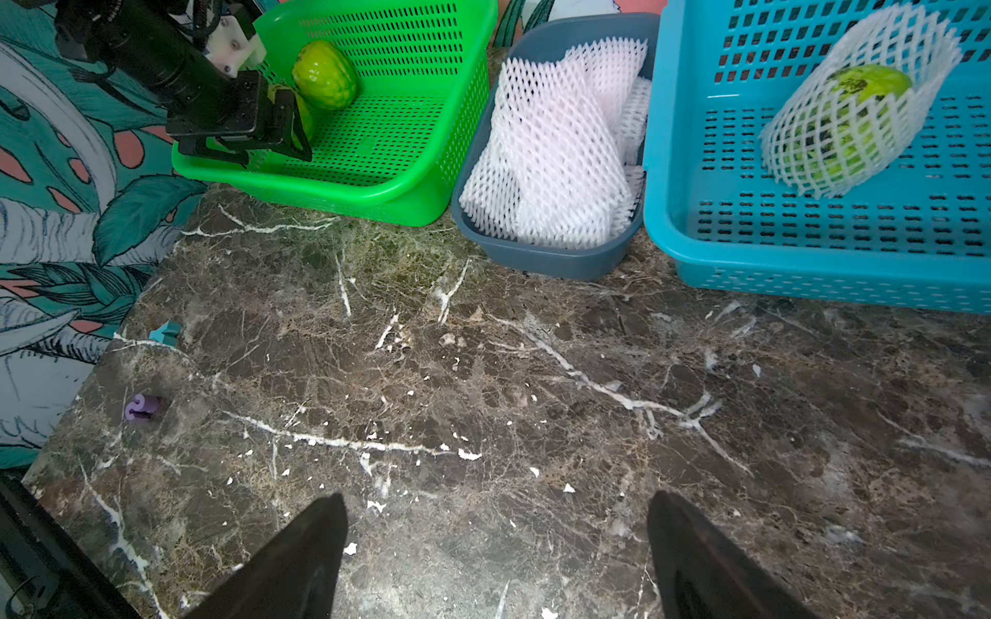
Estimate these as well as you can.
**How far to the left or right of where the gripper is pointing is the blue basket at (805, 267)?**
15.9 centimetres right

**Is the grey bin at (547, 258) left or right of the gripper, and by how much?**
4.4 centimetres right

**Determine the axial distance between the fingertips and the blue basket at (805, 267).**
~10.8 centimetres

